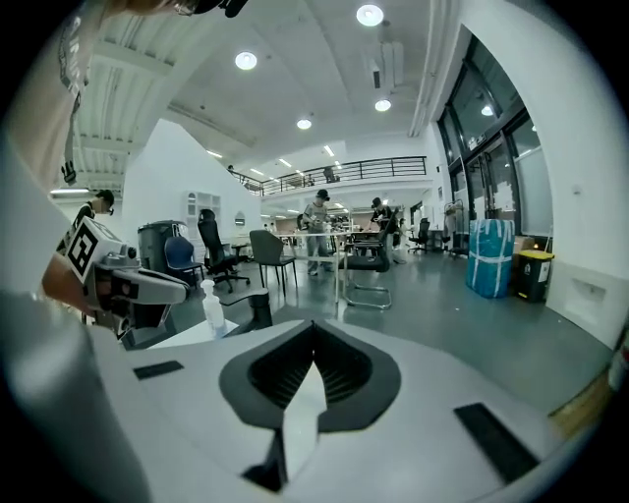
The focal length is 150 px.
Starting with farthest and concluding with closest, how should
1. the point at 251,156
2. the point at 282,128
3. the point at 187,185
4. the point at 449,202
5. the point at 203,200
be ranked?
1. the point at 251,156
2. the point at 282,128
3. the point at 449,202
4. the point at 203,200
5. the point at 187,185

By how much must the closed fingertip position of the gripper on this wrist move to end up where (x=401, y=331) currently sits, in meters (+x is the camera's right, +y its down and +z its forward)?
(0.684, 0.607, 0.868)

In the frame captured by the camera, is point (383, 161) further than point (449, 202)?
Yes

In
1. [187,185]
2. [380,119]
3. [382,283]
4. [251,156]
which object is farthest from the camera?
[251,156]

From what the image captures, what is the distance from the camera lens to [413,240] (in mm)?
4512

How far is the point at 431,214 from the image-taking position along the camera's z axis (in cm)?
449.9

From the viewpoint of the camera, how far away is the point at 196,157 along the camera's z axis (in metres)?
2.707

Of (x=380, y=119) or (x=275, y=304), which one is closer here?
(x=275, y=304)

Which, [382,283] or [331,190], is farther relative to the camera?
[331,190]

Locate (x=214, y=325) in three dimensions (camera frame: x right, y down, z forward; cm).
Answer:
(-27.6, 21.5, 33.3)

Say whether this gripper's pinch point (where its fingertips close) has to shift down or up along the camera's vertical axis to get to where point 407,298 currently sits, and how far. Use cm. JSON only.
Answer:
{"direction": "down", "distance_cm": 53.0}

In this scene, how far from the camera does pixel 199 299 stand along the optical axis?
5.250ft

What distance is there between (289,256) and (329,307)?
2.912 feet

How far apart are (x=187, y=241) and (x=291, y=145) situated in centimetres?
676.5

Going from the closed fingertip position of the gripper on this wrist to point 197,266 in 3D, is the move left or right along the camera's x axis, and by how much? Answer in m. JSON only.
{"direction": "left", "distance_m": 1.600}

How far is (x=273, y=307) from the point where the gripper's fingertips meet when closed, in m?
1.565

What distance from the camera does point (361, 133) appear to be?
528.1cm

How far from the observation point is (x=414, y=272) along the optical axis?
239.2 cm

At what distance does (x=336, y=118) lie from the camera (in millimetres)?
4787

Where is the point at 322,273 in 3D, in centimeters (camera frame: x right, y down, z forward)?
(13.9, 47.6, 268.5)

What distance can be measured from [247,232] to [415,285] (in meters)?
4.693

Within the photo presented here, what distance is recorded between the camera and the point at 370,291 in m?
1.773

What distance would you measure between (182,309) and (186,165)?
320.1cm

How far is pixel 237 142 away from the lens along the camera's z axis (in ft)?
18.851

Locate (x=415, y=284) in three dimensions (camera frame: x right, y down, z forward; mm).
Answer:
(1440, 529, 1864)

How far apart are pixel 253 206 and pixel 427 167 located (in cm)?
671.3

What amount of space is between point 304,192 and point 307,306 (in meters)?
5.487
